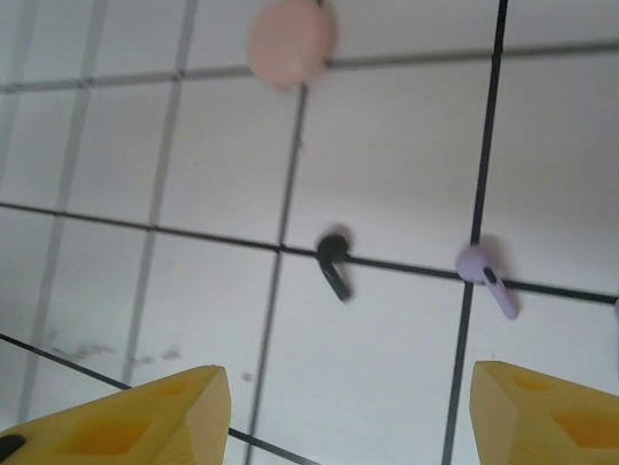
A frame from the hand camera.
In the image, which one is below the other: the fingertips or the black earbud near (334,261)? The fingertips appear below the black earbud near (334,261) in the image.
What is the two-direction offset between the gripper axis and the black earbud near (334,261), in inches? Go 0.2 in to the left and 1.8 in down.
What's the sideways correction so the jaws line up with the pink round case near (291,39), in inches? About 1.1 in to the left.
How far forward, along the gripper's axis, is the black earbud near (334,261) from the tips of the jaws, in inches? That'd be 4.8 in.
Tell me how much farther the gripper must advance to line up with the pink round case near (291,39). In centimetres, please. 18.3 cm more.
